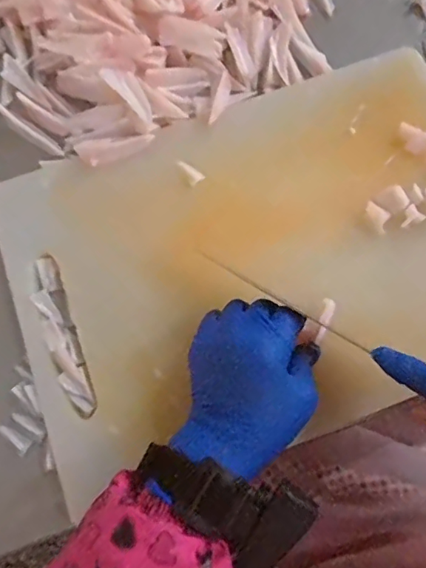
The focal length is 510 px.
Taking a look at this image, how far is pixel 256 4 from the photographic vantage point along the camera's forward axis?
44.8 cm

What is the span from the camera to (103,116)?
17.42 inches

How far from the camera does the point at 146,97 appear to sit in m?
0.42

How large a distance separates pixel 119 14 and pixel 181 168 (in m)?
0.15

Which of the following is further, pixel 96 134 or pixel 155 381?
pixel 96 134

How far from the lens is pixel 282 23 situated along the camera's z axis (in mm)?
448

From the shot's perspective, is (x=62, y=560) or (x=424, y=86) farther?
(x=424, y=86)

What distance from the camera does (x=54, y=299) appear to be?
1.320 feet

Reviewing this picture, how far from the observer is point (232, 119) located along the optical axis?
0.42 m

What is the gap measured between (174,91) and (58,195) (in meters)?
0.13

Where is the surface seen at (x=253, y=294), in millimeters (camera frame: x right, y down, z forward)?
(31, 8, 374)

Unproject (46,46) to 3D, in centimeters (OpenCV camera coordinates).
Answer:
(-13.6, -19.8, 44.0)

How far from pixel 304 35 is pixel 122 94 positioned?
0.553ft

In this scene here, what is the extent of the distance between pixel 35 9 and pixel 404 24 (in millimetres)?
324

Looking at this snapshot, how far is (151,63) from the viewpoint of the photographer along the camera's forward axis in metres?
0.44

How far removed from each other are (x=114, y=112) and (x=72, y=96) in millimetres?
44

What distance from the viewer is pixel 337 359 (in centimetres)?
35.8

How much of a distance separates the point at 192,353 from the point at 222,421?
0.05 m

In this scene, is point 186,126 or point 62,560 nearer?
point 62,560

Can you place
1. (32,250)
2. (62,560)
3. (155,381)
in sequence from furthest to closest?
(32,250) → (155,381) → (62,560)

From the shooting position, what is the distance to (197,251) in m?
0.39

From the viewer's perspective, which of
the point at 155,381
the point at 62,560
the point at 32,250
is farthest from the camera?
the point at 32,250

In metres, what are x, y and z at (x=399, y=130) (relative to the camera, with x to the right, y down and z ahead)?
(0.153, -0.126, 0.401)
